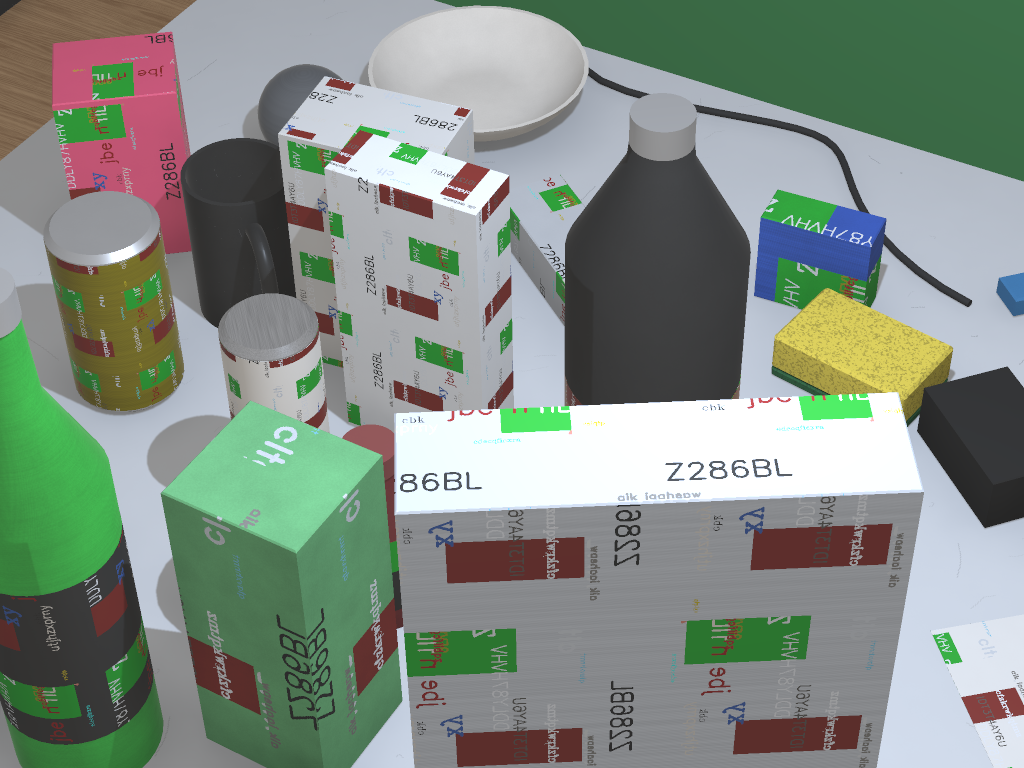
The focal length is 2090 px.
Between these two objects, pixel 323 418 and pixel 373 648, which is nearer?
pixel 373 648

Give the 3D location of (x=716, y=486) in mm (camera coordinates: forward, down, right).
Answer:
(807, 40, 79)

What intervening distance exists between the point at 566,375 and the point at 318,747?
0.219 meters

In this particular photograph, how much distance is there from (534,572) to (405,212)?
32.6cm

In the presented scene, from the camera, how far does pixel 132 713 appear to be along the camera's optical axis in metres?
1.029

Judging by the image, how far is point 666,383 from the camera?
0.989 m

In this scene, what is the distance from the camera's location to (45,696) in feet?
3.262

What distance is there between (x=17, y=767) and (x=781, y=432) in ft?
1.513

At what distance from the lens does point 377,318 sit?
3.819 feet

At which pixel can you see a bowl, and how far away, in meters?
(485, 66), 1.498 meters

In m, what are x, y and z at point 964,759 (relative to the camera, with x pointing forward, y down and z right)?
(1.054, 0.190, 0.229)

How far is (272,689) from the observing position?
100.3 cm

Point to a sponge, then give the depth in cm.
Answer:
[858, 353], 122.9 cm

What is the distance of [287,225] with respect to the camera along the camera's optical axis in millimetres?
1260

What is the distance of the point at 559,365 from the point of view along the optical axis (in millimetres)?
1273

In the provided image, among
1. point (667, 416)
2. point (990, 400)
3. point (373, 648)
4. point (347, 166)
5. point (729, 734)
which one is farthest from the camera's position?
point (990, 400)

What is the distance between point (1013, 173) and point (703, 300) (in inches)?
26.21

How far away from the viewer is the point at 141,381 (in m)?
1.230

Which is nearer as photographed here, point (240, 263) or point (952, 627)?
point (952, 627)
